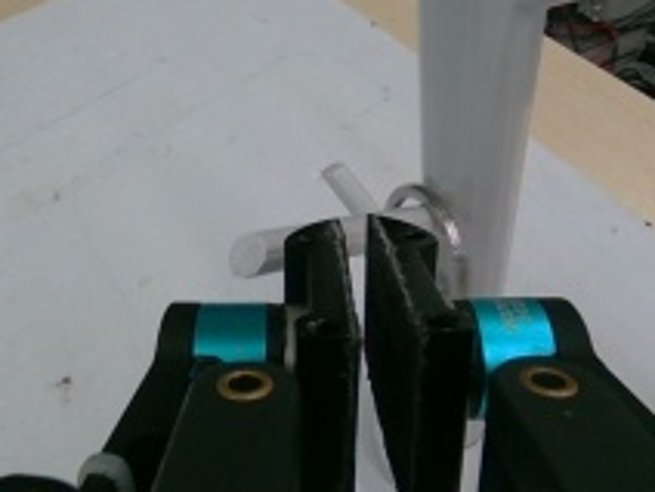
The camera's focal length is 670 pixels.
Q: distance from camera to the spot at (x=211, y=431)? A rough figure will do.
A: 6 centimetres
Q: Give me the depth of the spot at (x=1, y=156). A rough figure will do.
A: 38 centimetres
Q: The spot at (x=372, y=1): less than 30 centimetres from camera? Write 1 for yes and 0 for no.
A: 0
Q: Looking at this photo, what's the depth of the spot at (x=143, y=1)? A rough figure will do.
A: 46 centimetres
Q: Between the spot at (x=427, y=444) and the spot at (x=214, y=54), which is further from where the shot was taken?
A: the spot at (x=214, y=54)
